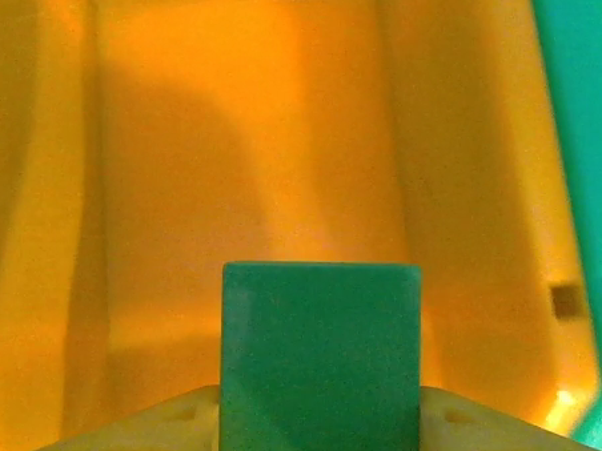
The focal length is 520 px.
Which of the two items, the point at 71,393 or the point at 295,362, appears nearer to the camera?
the point at 295,362

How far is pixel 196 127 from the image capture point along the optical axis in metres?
0.175

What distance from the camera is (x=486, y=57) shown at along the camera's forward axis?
0.109 meters

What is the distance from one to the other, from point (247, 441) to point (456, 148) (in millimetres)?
87

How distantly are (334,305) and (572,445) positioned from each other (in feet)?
0.123

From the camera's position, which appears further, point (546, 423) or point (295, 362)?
point (546, 423)

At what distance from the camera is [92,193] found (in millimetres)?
158

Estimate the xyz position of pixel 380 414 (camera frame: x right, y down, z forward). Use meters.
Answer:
(0.012, 0.028, 0.077)

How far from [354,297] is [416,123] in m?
0.090

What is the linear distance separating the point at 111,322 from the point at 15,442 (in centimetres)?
6.2

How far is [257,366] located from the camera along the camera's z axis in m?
0.080

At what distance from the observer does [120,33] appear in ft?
0.586

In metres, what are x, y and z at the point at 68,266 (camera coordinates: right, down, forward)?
(-0.060, 0.011, 0.135)

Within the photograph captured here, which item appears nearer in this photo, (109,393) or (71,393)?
(71,393)

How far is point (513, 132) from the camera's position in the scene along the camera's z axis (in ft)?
0.336

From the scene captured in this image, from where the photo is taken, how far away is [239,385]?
3.12 inches

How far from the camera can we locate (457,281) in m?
0.136
